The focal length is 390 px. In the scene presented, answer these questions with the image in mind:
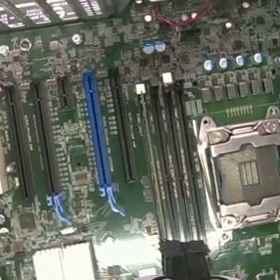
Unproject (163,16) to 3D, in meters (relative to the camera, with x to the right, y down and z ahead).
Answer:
(0.020, -0.101, 0.308)

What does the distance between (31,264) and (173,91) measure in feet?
0.591

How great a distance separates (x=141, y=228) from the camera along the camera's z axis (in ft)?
1.051

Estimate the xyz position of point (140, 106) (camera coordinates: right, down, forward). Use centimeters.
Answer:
(0.1, -2.8, 31.2)

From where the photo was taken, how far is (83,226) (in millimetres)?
321

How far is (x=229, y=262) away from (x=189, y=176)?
0.261 feet

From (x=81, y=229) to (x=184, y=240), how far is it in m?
0.084

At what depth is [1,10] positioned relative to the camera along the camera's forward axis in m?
0.257

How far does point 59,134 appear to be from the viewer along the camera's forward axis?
31.6 cm

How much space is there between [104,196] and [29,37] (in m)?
0.141

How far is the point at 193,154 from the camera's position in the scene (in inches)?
12.41

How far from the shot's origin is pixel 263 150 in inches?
12.37

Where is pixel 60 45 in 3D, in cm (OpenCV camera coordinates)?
(-6.4, -7.7, 31.2)

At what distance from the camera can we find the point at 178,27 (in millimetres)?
310

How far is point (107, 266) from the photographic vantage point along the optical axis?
0.322 metres

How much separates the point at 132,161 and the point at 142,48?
0.304ft

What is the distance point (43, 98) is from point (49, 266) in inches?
5.26

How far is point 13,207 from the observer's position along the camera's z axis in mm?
320
